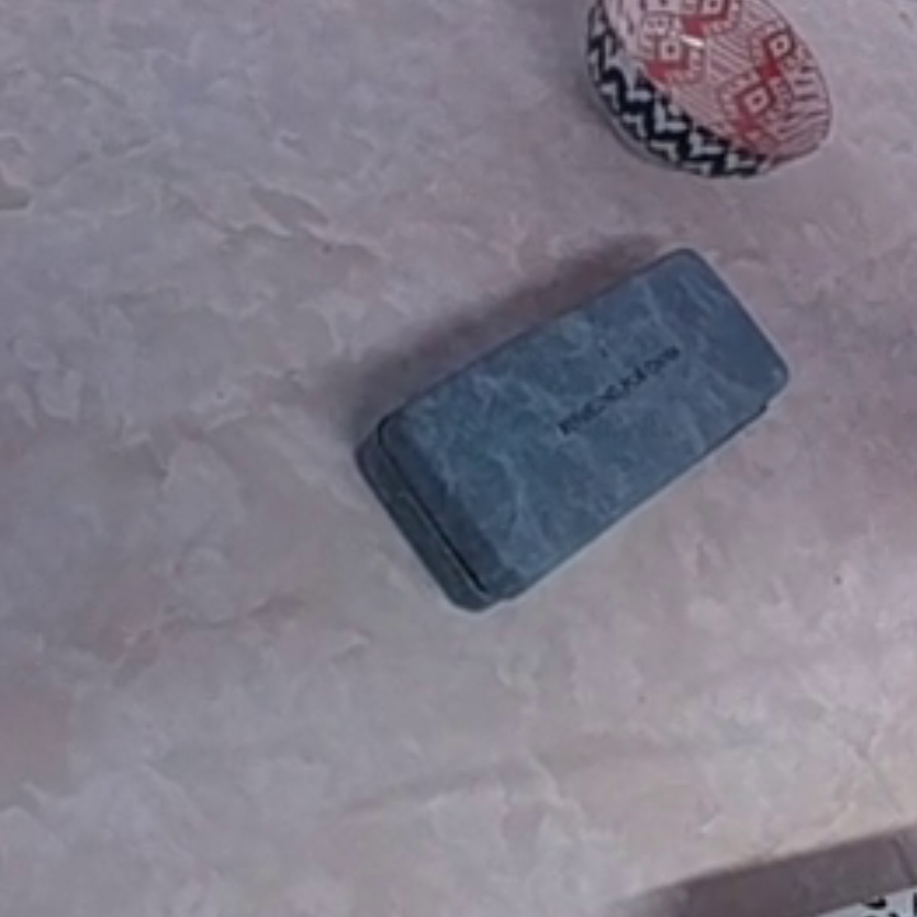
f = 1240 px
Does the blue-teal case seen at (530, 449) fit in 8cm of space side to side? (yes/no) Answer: yes
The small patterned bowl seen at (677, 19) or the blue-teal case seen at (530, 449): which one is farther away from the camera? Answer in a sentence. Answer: The small patterned bowl is farther.
